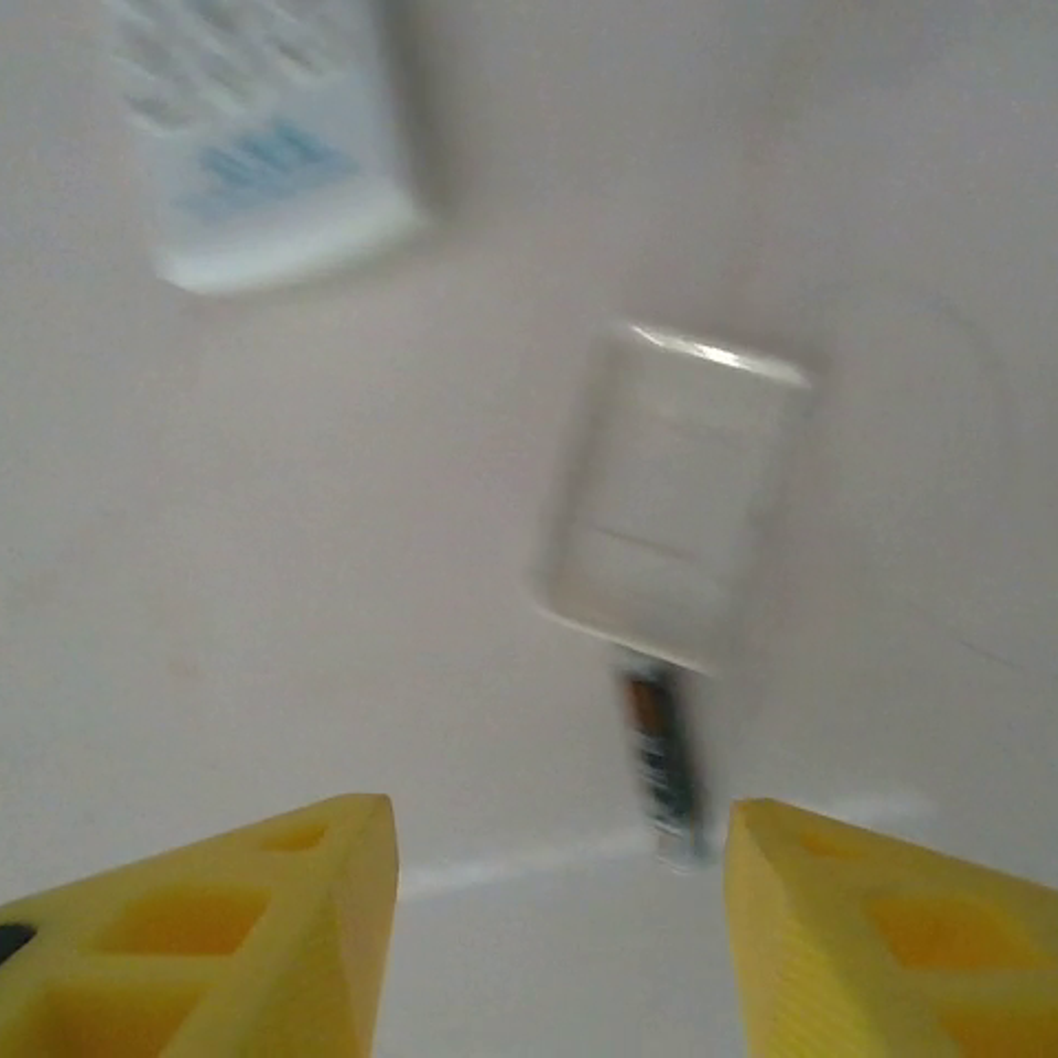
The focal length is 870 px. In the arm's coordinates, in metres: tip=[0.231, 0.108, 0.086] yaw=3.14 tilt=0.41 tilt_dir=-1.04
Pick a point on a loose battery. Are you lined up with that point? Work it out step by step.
Loose battery: pixel (657, 761)
Going straight down, the gripper lands at: (640, 668)
Error right in the image ≈ 0.004 m
Error up in the image ≈ -0.018 m
Image right, in the arm's axes = (cos(yaw), sin(yaw)) = (cos(3.14), sin(3.14)) = (-1.000, 0.002)
Image up, in the arm's axes = (-sin(yaw), cos(yaw)) = (-0.002, -1.000)
Move = error right × image right + error up × image up = 0.004 × (-1.000, 0.002) + (-0.018) × (-0.002, -1.000) = (-0.004, 0.018) m
Goal = tip + move = (0.231, 0.108) + (-0.004, 0.018) = (0.227, 0.126) m
Distance to move = √((-0.004)² + 0.018²) = 0.018 m
Lined up (within 0.02 m)? 0.018 < 0.02, so yes
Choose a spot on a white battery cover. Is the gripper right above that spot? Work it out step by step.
White battery cover: pixel (675, 497)
Going straight down, the gripper lands at: (640, 668)
Error right in the image ≈ 0.006 m
Error up in the image ≈ 0.032 m
Image right, in the arm's axes = (cos(yaw), sin(yaw)) = (cos(3.14), sin(3.14)) = (-1.000, 0.002)
Image up, in the arm's axes = (-sin(yaw), cos(yaw)) = (-0.002, -1.000)
Move = error right × image right + error up × image up = 0.006 × (-1.000, 0.002) + 0.032 × (-0.002, -1.000) = (-0.006, -0.032) m
Goal = tip + move = (0.231, 0.108) + (-0.006, -0.032) = (0.225, 0.076) m
Distance to move = √((-0.006)² + (-0.032)²) = 0.033 m
Lined up (within 0.02 m)? 0.033 ≥ 0.02, so no
